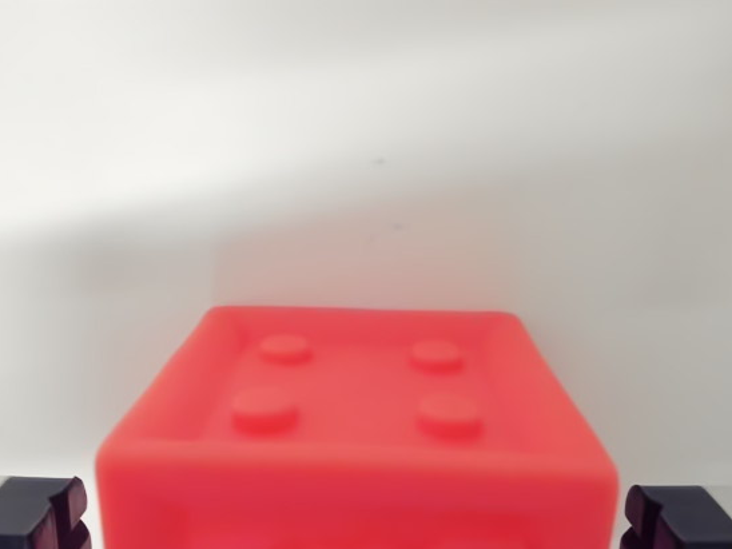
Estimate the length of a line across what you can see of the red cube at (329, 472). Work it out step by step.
Real size ≈ 5.4 cm
Edge pixels: (96, 472), (616, 472)
Size in the image = 616 − 96 = 520 px
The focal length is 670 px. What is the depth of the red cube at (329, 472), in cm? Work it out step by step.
Depth = focal length × real size ÷ size in the image = 670 × 5.4 ÷ 520 = 7.0 cm
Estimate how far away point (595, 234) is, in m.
0.115
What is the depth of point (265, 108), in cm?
11.0
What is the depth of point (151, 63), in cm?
10.8
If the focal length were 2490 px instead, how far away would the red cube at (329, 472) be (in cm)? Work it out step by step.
Depth = focal length × real size ÷ size in the image = 2490 × 5.4 ÷ 520 = 25.9 cm
